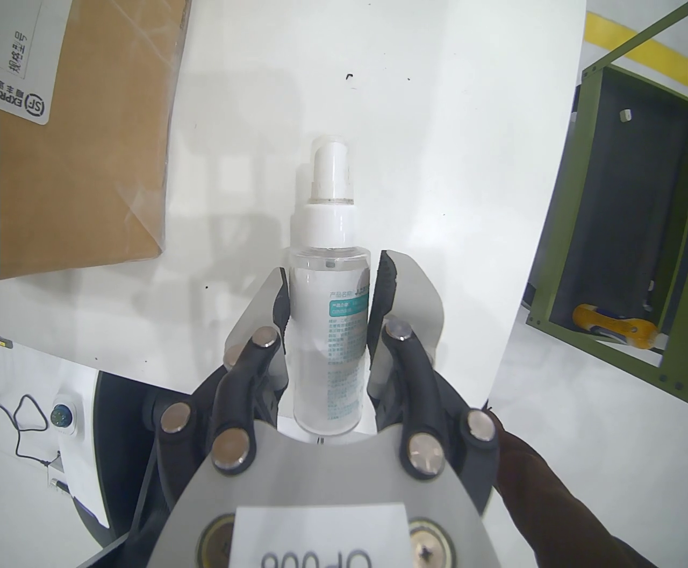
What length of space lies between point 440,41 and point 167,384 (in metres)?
0.278

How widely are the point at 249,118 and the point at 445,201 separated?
0.413 ft

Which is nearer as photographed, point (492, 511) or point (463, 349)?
point (463, 349)

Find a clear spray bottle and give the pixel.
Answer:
[330, 334]

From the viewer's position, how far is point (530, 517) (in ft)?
1.395

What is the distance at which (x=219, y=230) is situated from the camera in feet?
0.528

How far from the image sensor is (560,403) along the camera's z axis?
825 mm

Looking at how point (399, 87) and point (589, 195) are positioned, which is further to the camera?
point (589, 195)

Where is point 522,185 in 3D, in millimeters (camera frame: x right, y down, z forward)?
(115, -56, 144)

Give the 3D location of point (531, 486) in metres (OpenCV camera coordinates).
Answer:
(0.409, 0.414, 0.472)

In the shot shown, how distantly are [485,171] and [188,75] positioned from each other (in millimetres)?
185

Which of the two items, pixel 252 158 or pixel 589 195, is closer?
pixel 252 158

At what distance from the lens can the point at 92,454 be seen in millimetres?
511

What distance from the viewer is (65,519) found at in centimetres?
99.8

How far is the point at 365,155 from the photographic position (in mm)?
148

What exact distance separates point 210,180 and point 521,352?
3.299 ft

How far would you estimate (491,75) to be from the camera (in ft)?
0.446

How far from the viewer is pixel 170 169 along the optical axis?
0.515 feet
